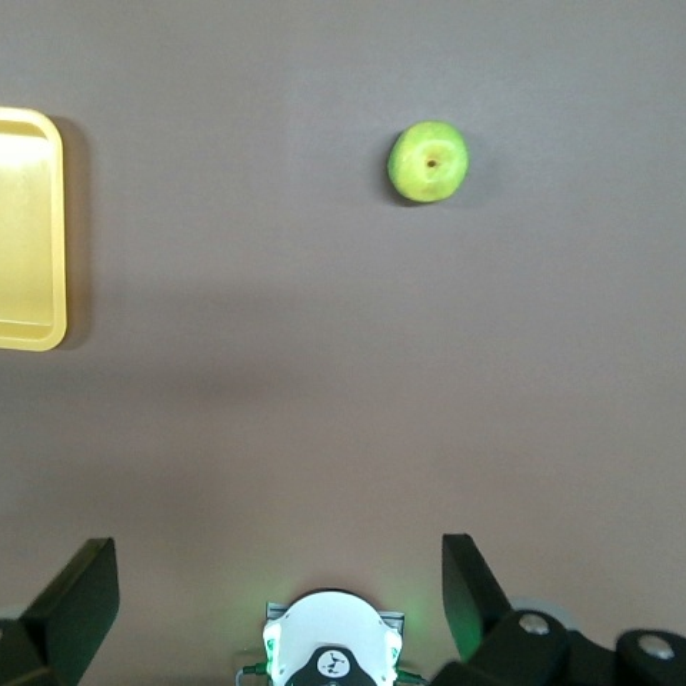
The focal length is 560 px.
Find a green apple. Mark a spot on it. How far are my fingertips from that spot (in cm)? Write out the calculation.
Where the fingertips would meet: at (279, 546), depth ≈ 16.4 cm
Green apple: at (429, 157), depth ≈ 53.8 cm
Ahead = object depth - fingertip depth = 53.8 - 16.4 = 37.4 cm
Right of the fingertips ≈ 12.1 cm
Down from the fingertips ≈ -24.3 cm
Total distance = √(ahead² + right² + down²) = √(37.4² + 12.1² + (-24.3)²) = 46.2 cm
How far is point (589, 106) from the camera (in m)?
0.58
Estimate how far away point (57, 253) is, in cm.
61.8
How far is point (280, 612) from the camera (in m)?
0.76
